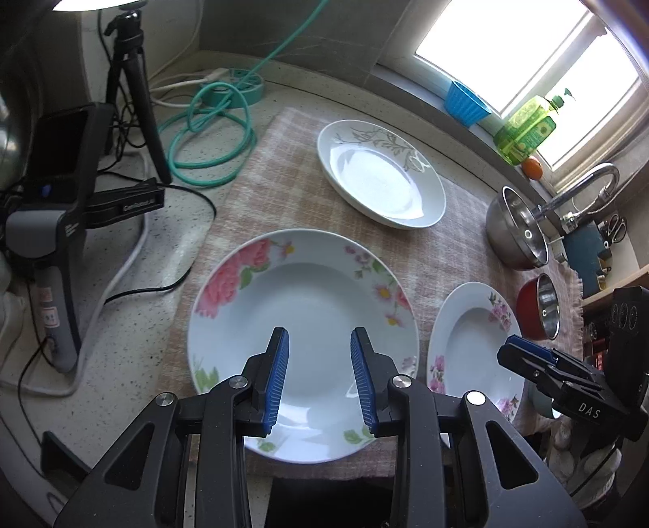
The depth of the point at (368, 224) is 26.5cm.
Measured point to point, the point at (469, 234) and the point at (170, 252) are 39.4cm apart.
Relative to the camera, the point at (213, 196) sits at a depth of 25.6cm.
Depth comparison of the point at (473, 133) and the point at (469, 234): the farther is the point at (473, 133).
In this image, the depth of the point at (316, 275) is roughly 20.9cm.
